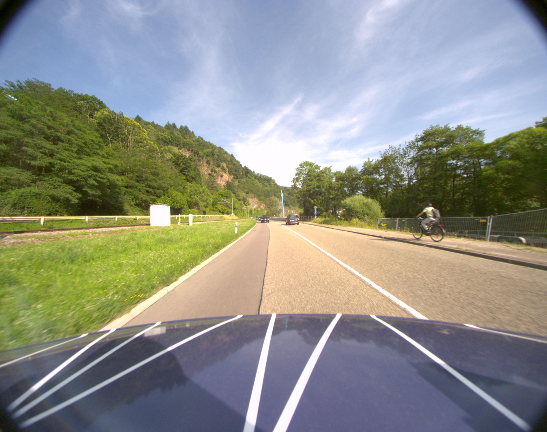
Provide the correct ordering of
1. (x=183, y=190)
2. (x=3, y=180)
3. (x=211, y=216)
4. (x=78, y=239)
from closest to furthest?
(x=78, y=239) → (x=3, y=180) → (x=211, y=216) → (x=183, y=190)

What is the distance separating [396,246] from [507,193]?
24082mm

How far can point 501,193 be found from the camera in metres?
21.8

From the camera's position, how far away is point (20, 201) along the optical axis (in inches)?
719

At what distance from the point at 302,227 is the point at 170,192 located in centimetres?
3248

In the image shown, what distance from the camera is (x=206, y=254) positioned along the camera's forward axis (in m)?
7.51

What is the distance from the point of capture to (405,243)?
9.28 metres

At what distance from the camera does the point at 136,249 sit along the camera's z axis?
8.11 meters

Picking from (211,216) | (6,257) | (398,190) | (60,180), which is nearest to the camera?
(6,257)

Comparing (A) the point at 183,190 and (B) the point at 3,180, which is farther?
(A) the point at 183,190

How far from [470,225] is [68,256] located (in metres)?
33.5

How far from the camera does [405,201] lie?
996 inches

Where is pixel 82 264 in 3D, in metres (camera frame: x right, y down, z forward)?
(-5.75, 1.38, 5.75)

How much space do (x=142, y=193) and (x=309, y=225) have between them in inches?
1293

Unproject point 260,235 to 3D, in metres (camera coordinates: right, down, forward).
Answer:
(-1.17, 1.52, 16.52)

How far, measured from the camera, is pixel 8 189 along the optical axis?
66.0ft

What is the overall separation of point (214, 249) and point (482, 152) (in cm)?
2809

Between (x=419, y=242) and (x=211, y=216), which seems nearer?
(x=419, y=242)

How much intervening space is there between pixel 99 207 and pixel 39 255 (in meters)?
30.7

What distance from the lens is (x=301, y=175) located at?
57.7 m

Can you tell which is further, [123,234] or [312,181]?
[312,181]

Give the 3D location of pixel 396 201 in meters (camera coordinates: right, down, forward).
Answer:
(17.90, -2.49, 28.13)

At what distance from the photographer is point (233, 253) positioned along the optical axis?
9048 millimetres
